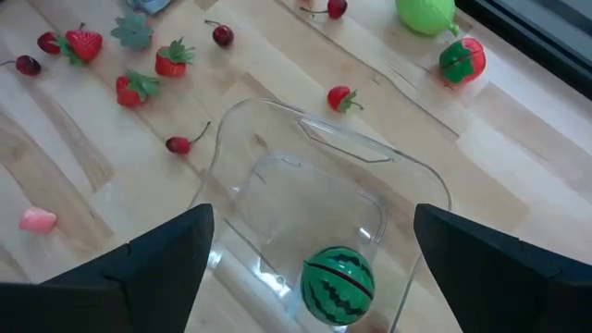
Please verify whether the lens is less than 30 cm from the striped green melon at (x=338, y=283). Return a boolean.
True
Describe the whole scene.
A clear container sits on a pale wood-patterned surface with a round green object with dark stripes inside it. Strawberries, cherries and other small colourful items lie around it, mostly towards the top and left. Two dark gripper fingers reach in from the lower left and lower right.
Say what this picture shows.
A dark two-fingered gripper is above a clear plastic container holding a striped green melon-like object, with small red fruits scattered around it on a wood-look surface.
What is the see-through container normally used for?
Holding or storing things
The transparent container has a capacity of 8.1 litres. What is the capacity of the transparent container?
The transparent container has a capacity of 8.1 litres.
